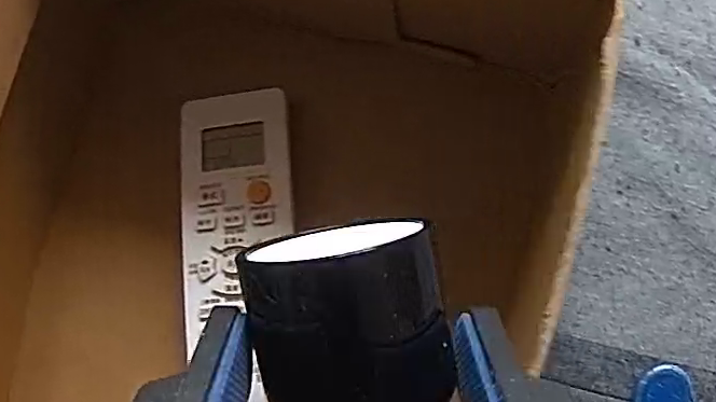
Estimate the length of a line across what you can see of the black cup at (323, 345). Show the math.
Real span ≈ 3.5 cm
Edges: (257, 358), (446, 323)
Apparent span = √((446 - 257)² + (358 - 323)²) = 192 px
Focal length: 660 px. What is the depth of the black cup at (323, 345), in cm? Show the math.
Depth = focal length × real span / apparent span = 660 × 3.5 / 192 = 12.0 cm
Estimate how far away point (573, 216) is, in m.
0.157
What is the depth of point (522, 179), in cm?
27.0
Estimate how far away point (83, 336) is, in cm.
28.3
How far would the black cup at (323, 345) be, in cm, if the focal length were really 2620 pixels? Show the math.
Depth = focal length × real span / apparent span = 2620 × 3.5 / 192 = 47.8 cm
